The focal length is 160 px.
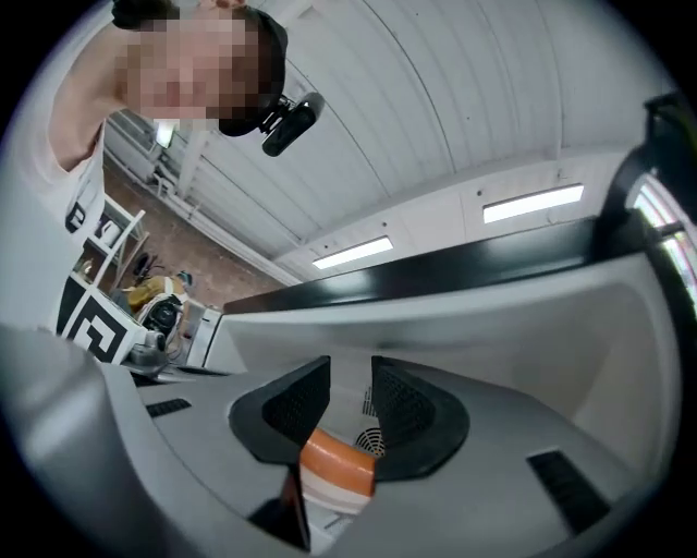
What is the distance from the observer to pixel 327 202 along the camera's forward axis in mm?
1877

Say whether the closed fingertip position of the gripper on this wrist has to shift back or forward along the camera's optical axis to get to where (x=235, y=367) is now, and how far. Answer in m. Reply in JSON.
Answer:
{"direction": "forward", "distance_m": 0.094}

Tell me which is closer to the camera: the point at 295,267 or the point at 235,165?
the point at 235,165

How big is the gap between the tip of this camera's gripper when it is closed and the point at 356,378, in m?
0.193

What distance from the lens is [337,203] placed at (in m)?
1.882

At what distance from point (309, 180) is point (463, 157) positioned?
1.582 m

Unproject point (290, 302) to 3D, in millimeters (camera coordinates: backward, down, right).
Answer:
(-111, 18, -42)

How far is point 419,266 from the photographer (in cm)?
6.6

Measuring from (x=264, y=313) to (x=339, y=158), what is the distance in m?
1.747

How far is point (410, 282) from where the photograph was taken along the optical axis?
0.215 ft

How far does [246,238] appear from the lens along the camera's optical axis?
265.5 cm

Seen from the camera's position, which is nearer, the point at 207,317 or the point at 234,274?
the point at 207,317

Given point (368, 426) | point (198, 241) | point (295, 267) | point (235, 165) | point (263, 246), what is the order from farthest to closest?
point (295, 267)
point (263, 246)
point (198, 241)
point (235, 165)
point (368, 426)

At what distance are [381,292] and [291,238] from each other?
2.584 meters

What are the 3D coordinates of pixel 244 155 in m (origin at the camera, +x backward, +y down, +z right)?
(-1.387, -1.352, -1.162)

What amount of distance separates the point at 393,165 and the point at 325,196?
0.845 metres

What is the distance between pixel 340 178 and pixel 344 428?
1.898 m

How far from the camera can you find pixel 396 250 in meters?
2.449

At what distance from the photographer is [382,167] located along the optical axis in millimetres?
1424

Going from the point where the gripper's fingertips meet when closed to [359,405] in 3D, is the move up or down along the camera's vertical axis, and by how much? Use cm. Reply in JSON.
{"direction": "down", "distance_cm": 15.6}

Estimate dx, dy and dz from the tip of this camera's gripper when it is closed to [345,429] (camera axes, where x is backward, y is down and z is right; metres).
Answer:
(-0.112, 0.204, 0.000)

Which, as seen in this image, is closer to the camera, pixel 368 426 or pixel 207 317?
pixel 368 426

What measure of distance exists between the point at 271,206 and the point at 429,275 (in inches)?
95.83

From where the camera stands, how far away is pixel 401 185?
5.124ft

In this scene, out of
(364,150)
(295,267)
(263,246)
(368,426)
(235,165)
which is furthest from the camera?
(295,267)

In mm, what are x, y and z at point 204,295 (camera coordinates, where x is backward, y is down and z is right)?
(-2004, 278, -2197)

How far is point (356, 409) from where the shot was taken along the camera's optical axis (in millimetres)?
229
